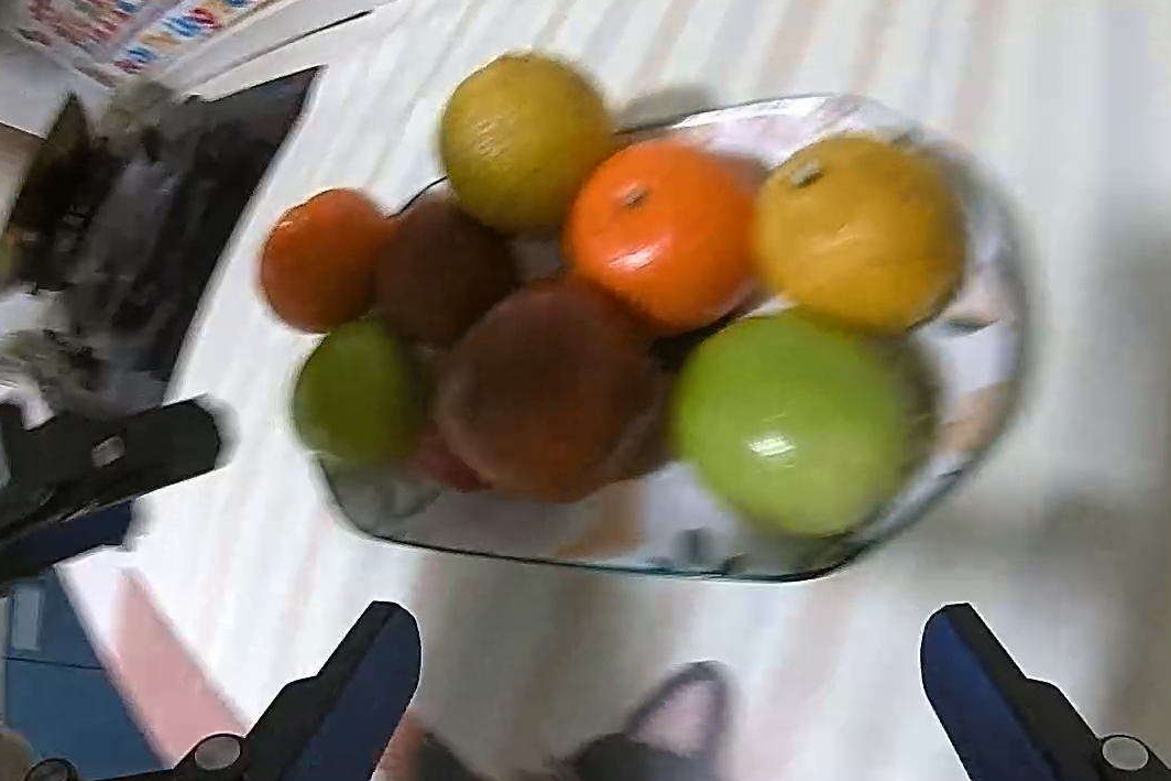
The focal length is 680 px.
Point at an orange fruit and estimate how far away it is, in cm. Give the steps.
Location: (657, 229)
Edge pixels: (623, 301), (721, 158)
Size in pixels = √((721 - 623)² + (301 - 158)²) = 173 px
True size ≈ 5.1 cm
Distance = focal length · true size / size in pixels = 680 · 5.1 / 173 = 20.0 cm
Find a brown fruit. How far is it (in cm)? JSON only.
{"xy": [442, 269], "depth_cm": 22.3}
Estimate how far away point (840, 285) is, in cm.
16.3
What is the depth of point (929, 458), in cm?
17.0
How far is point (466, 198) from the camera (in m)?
0.212
